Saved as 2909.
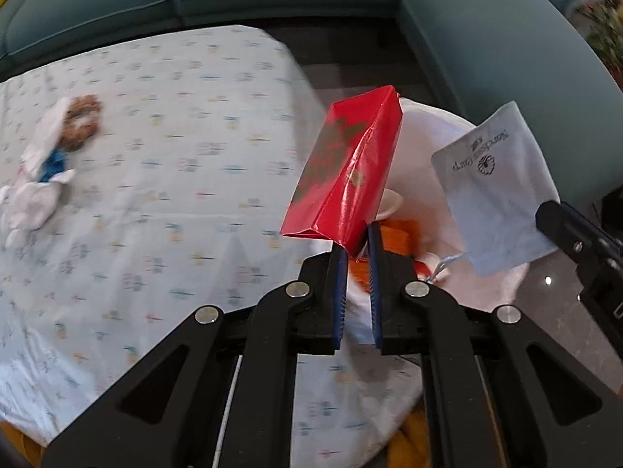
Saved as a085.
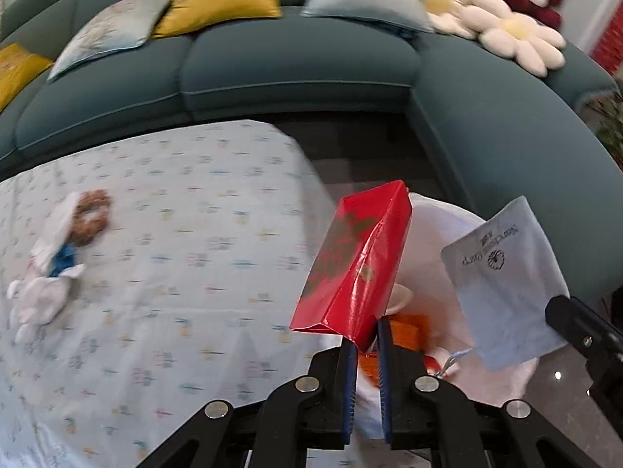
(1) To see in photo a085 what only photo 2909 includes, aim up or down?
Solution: Down
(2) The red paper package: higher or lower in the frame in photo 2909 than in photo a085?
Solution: Higher
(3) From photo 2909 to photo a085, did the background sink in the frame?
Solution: Yes
